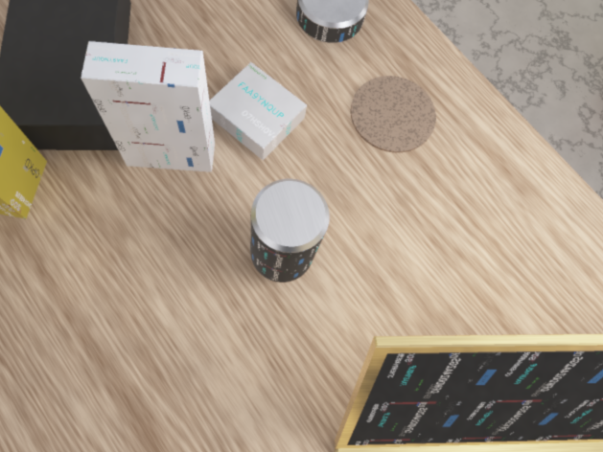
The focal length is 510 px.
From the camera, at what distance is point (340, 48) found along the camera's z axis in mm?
632

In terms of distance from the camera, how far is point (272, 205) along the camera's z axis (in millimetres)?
427

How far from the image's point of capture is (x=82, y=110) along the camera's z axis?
51.2 centimetres

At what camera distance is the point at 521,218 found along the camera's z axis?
58.1cm

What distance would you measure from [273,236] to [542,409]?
259mm

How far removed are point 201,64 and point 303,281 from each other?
0.24m

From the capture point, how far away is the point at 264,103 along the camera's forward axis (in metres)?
0.56

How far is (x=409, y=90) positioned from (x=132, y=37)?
33.7 cm

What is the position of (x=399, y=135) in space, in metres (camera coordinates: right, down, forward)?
(0.112, -0.104, 0.596)

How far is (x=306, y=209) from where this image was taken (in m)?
0.43

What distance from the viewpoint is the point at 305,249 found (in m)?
0.42

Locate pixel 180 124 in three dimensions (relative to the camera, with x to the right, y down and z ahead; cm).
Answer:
(-11.1, -9.3, 46.7)

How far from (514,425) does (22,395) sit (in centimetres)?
44.6

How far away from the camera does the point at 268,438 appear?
482 millimetres

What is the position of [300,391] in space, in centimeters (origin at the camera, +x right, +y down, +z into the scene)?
(-0.1, 16.0, 49.9)

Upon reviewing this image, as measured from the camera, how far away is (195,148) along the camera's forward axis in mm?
511

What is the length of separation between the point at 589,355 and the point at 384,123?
0.34 metres
